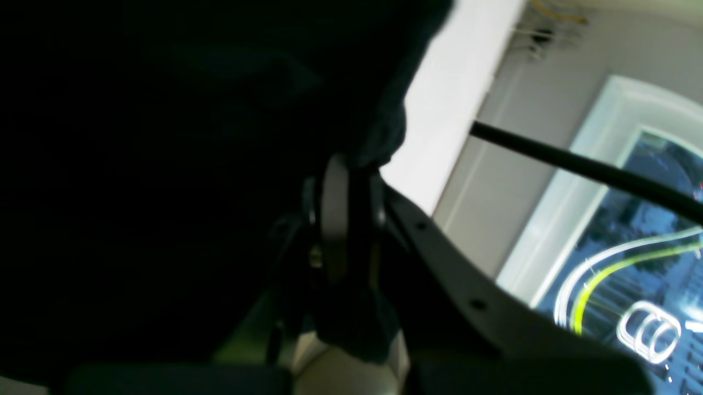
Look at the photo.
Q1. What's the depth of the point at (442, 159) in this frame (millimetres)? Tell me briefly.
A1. 295 mm, roughly.

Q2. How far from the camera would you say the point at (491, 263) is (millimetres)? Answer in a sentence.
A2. It's roughly 1356 mm from the lens.

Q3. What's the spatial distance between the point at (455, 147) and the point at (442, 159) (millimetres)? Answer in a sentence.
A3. The distance is about 20 mm.

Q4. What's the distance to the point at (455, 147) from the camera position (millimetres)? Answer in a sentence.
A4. I'd estimate 299 mm.

